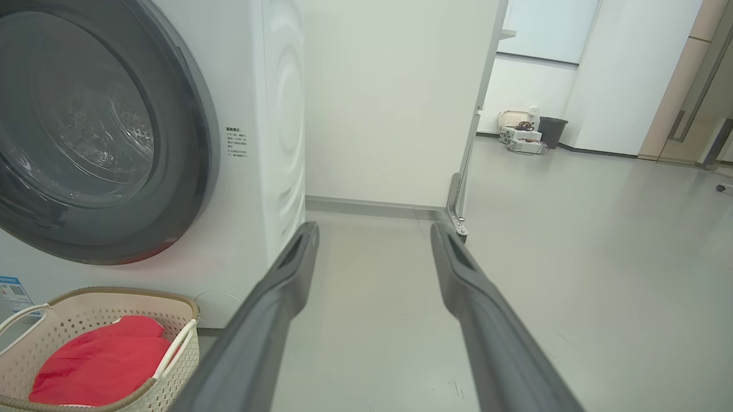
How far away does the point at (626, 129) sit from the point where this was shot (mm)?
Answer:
2726 mm.
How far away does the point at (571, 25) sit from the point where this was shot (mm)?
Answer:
2676 mm.
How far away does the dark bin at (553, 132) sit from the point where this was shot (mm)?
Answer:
2807 mm.
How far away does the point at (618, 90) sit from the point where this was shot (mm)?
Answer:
2559 mm.
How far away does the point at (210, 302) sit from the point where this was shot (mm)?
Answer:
556 mm.
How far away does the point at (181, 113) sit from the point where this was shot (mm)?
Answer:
368 mm.
